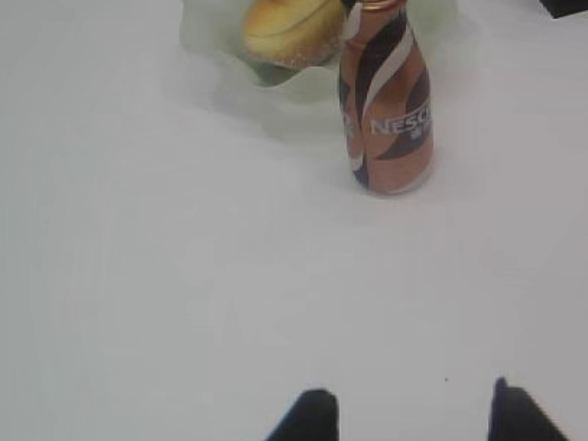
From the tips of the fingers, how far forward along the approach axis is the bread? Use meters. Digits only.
0.439

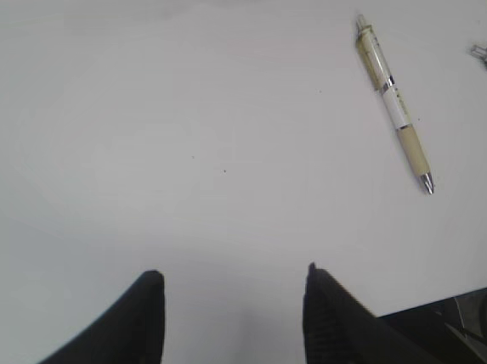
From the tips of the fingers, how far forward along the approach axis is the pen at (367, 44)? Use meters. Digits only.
0.242

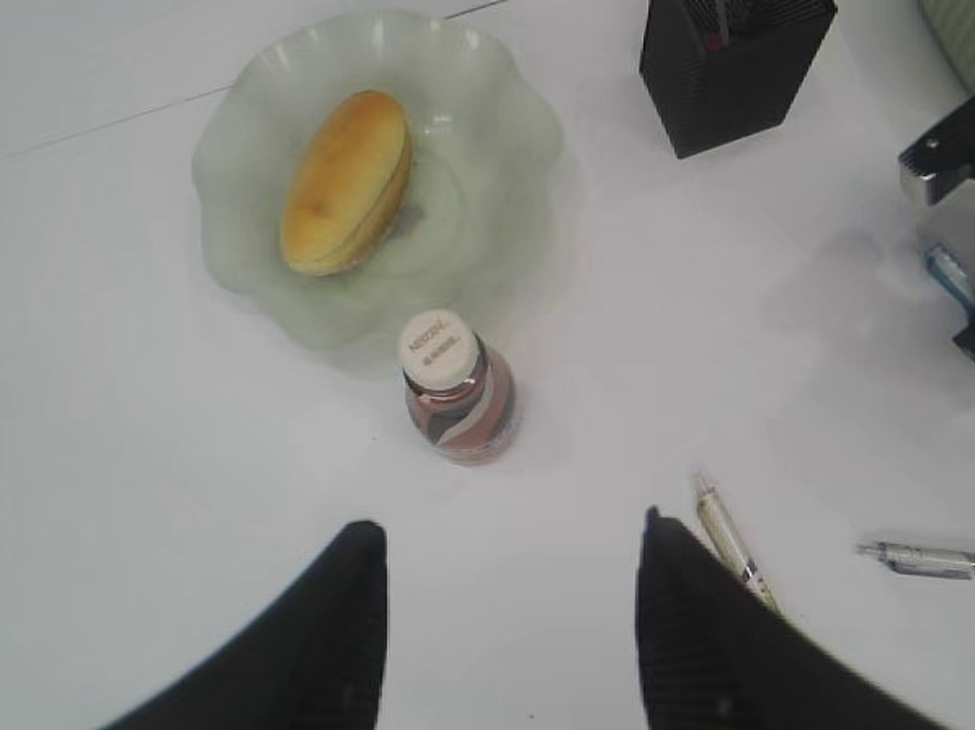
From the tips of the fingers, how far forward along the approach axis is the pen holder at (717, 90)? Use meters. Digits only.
0.377

